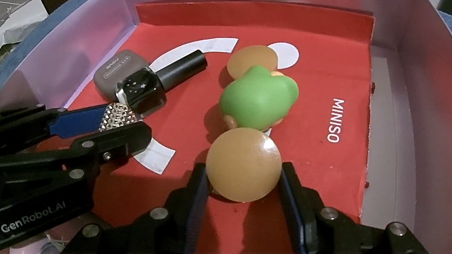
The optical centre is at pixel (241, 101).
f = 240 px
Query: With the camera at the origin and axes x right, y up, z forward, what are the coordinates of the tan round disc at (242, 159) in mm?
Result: (0, -24, 111)
